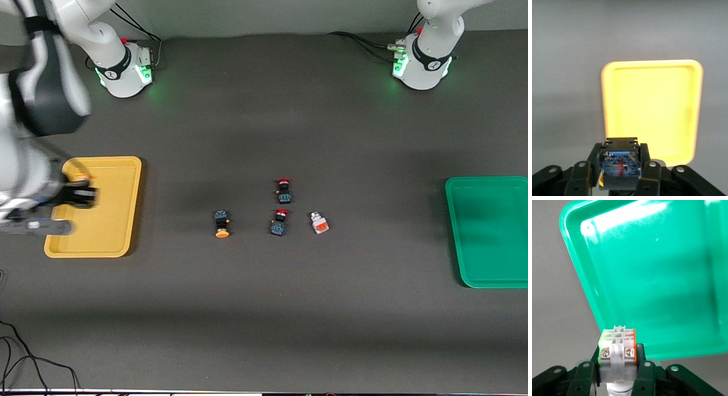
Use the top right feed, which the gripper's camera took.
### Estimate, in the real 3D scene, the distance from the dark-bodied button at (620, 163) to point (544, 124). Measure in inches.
15.4 in

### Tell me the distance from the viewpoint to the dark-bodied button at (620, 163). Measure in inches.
5.5 in

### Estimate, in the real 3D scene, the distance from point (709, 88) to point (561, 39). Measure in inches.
17.2 in

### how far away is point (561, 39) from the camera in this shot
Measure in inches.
15.6 in

